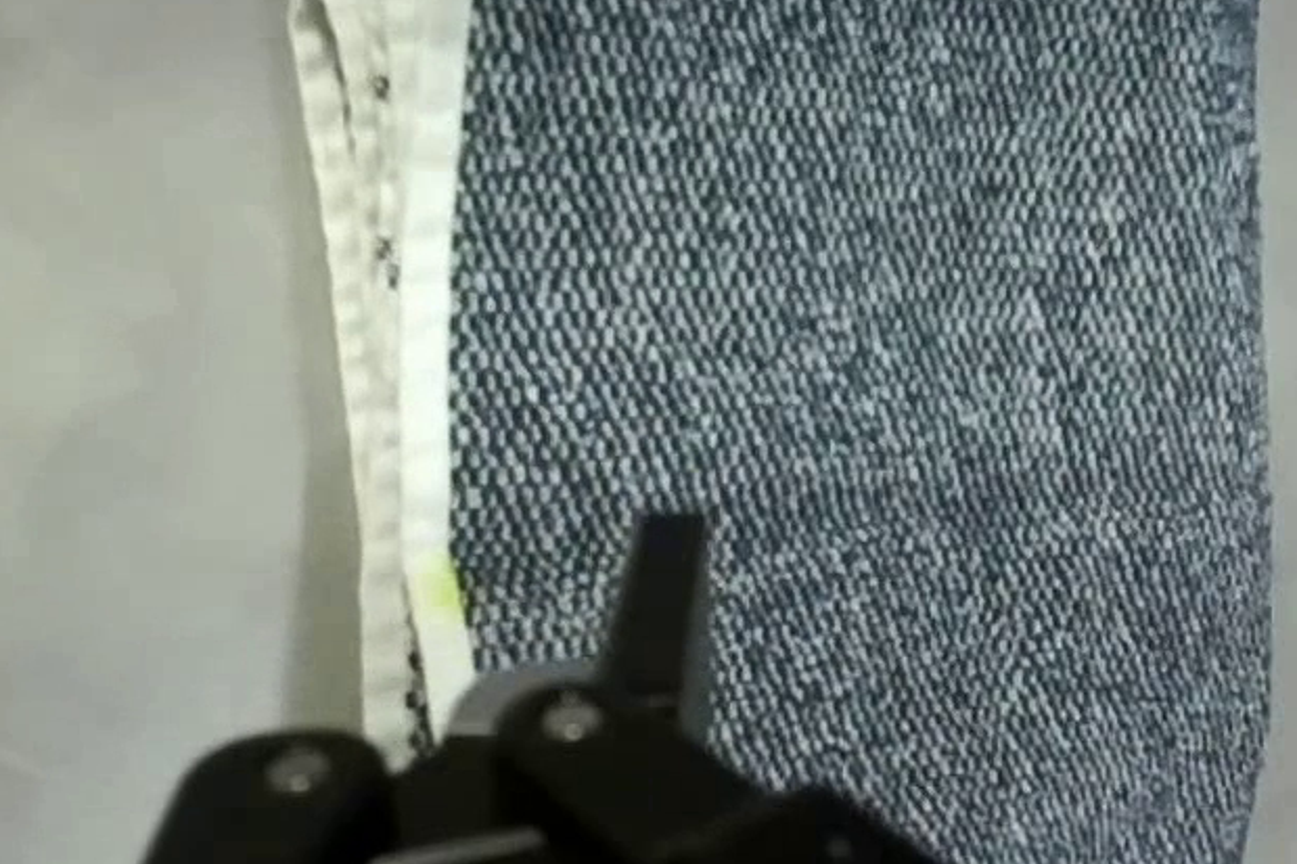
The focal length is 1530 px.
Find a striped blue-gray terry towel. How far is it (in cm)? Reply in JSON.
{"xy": [779, 99], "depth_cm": 26.8}
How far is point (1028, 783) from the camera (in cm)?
31.5
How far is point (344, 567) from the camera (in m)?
0.28
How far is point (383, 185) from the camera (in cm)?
25.0
